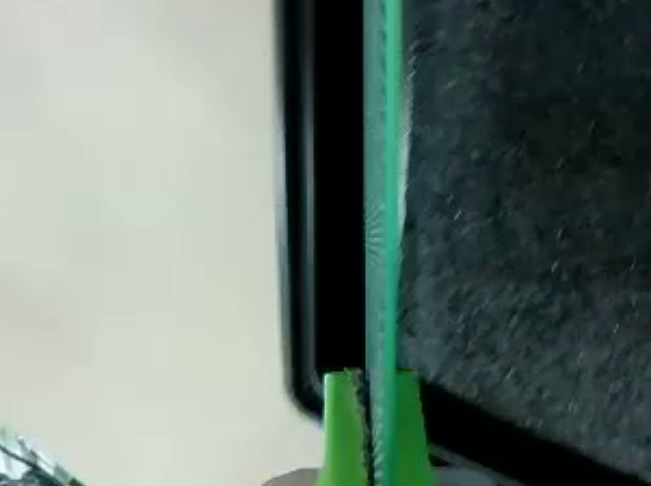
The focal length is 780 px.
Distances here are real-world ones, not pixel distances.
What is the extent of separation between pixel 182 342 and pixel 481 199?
0.534 ft

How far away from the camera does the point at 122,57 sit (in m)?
0.267

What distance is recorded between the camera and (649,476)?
0.180m

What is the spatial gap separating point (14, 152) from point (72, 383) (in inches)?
5.00

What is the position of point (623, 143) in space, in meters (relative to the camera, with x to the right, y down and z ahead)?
(0.064, -0.021, 0.158)

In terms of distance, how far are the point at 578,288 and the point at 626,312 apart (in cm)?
1.3

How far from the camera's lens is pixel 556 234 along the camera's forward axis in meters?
0.177

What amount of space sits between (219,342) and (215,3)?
12.8cm

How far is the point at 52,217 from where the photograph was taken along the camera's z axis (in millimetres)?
341

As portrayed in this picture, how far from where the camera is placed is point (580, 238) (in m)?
0.173

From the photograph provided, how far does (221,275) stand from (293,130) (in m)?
0.100

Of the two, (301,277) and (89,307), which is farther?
(89,307)

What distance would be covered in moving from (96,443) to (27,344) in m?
0.068

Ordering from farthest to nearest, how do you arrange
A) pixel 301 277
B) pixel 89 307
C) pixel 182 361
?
pixel 89 307, pixel 182 361, pixel 301 277

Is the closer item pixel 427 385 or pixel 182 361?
pixel 427 385

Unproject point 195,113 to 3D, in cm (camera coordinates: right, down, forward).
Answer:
(-4.3, -4.3, 25.3)

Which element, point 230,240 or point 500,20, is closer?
point 500,20

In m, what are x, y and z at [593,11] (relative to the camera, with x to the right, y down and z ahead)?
(0.056, -0.048, 0.152)

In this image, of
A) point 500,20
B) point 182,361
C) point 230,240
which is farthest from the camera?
point 182,361

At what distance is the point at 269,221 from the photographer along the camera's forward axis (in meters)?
0.249

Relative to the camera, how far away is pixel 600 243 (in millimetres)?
170

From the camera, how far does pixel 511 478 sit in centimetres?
20.4

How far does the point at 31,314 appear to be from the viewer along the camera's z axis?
0.395m
